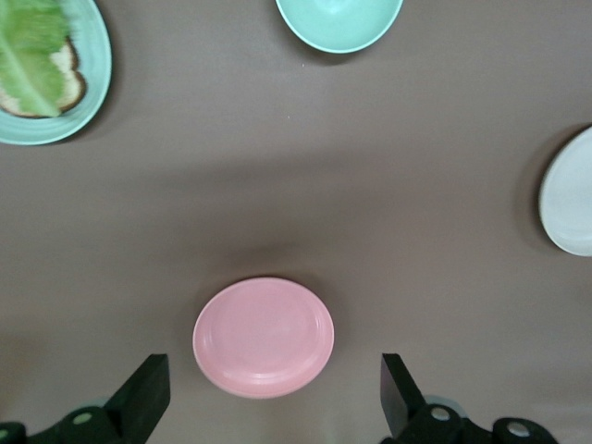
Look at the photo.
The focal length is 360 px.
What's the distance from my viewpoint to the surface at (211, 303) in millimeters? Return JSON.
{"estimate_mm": 474}
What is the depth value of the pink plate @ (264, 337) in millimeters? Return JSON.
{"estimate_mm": 525}
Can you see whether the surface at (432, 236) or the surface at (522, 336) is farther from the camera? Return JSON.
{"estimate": "surface at (522, 336)"}
